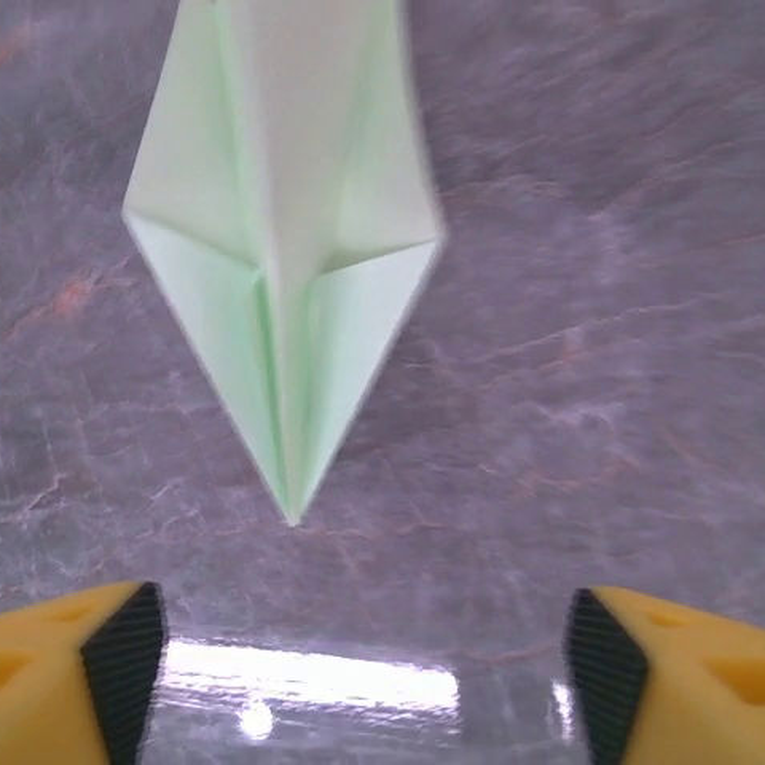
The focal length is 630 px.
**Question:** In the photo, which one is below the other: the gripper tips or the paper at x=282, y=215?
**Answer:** the gripper tips

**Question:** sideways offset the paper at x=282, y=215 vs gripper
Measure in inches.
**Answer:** 1.2 in to the left

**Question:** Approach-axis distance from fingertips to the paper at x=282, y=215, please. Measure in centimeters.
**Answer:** 16.2 cm

